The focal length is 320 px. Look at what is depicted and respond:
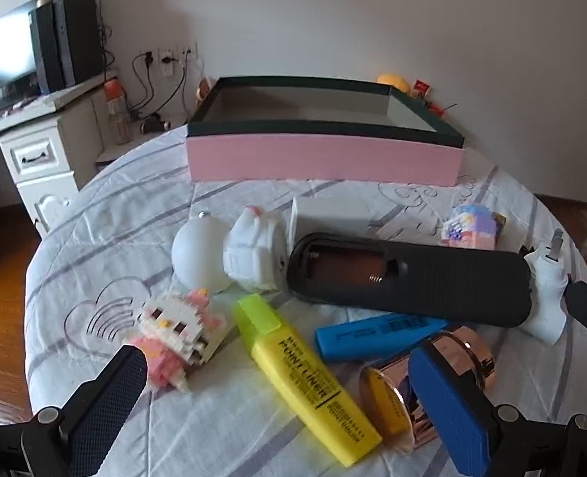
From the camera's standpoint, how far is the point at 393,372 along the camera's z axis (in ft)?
0.372

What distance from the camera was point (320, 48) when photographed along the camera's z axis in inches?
46.52

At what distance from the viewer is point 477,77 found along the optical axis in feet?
4.183

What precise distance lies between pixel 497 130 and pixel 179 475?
1.981 meters

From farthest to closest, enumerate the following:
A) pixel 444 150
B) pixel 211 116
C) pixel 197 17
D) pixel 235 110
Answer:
pixel 197 17 → pixel 235 110 → pixel 211 116 → pixel 444 150

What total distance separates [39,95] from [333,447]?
1.345 metres

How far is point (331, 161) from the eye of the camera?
0.962ft

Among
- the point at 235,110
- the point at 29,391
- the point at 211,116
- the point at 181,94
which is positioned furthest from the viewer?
the point at 181,94

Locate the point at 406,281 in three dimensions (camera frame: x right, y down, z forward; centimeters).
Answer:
(6.1, 2.3, 16.3)

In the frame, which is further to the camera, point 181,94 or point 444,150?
point 181,94

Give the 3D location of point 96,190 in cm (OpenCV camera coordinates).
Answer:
(-20.1, -5.2, 27.8)

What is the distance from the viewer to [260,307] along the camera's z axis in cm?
16.1

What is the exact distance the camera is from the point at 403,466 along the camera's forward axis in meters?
0.107

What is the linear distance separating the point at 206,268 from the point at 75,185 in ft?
3.249

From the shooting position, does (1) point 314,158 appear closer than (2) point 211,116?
Yes

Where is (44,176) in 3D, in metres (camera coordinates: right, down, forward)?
(-0.847, -0.230, 0.818)

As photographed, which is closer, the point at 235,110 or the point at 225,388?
the point at 225,388

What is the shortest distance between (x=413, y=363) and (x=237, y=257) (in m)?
0.100

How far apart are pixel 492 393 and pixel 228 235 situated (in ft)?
0.572

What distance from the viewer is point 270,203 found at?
264 mm

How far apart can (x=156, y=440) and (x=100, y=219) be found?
196 mm

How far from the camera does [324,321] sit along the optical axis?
17.4 centimetres

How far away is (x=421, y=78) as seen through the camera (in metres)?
1.288
